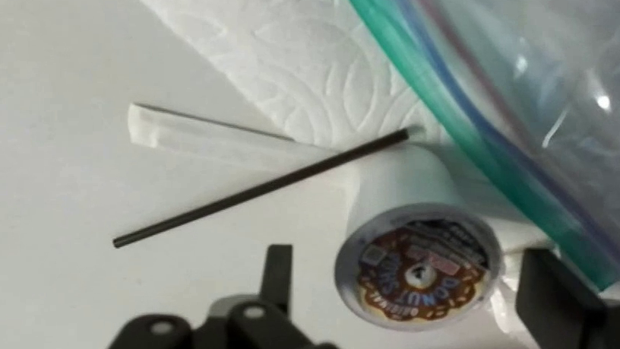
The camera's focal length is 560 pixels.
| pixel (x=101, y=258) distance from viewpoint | 221 millimetres |
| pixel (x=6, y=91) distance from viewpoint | 180 millimetres |
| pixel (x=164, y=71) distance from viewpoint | 177 millimetres |
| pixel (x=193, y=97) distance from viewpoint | 182 millimetres |
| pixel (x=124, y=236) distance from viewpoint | 214 millimetres |
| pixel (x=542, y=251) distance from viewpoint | 155 millimetres |
